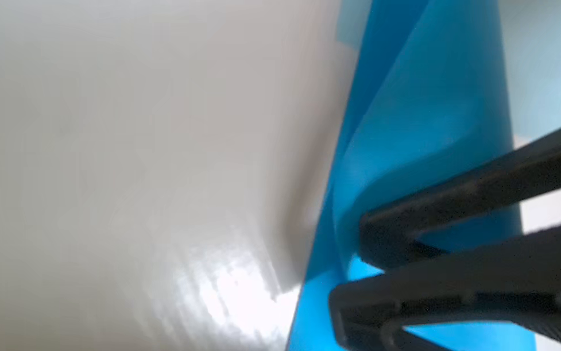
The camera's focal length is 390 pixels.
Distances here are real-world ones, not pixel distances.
The distance from the spot at pixel (237, 326) to the spot at pixel (239, 250) is 2 centimetres.
The distance from the spot at pixel (95, 297) to the spot at pixel (26, 217) is 2 centimetres.
The distance from the spot at pixel (184, 26) to the spot at pixel (197, 244) is 4 centimetres.
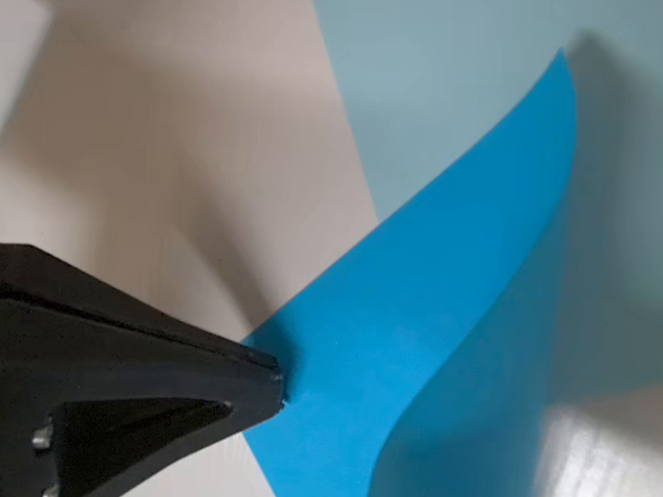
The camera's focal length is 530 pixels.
The distance from the spot at pixel (433, 296) to the spot at pixel (364, 139) is 4 centimetres.
The distance from the spot at pixel (567, 369) to the spot at pixel (363, 131) is 7 centimetres.
The distance from the spot at pixel (166, 361) to the spot at pixel (593, 467) is 11 centimetres.
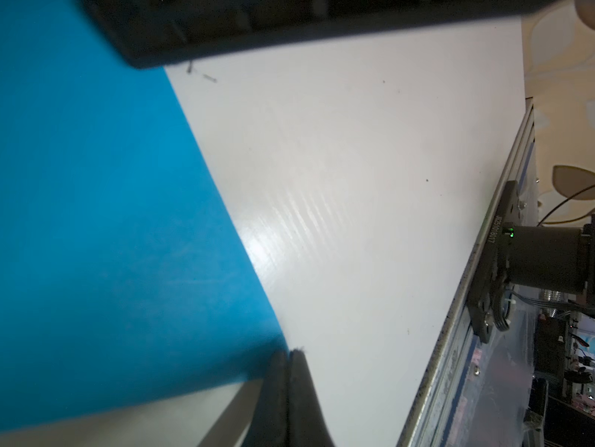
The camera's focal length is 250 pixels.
The distance from the spot at pixel (555, 27) to the spot at pixel (399, 206) is 48 centimetres.
The distance from the spot at pixel (62, 54) to the spot at pixel (445, 121) is 22 centimetres.
The distance from the spot at pixel (325, 343) to the spot at pixel (372, 345) is 4 centimetres.
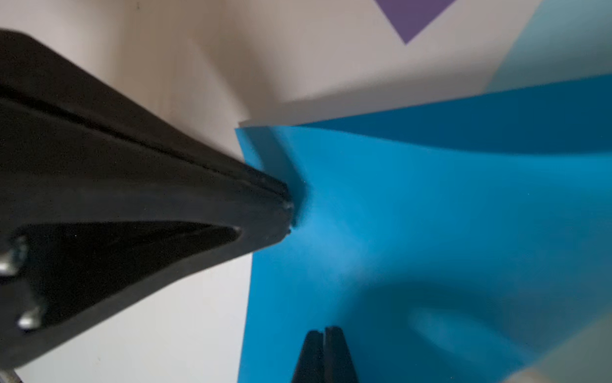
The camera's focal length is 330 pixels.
The distance from the spot at pixel (582, 276) to the spot at pixel (127, 27) is 16 centimetres.
The distance from the spot at pixel (523, 308) to the spot at pixel (174, 242) is 9 centimetres.
The distance from the spot at pixel (484, 91) to the spot at pixel (499, 342) is 6 centimetres.
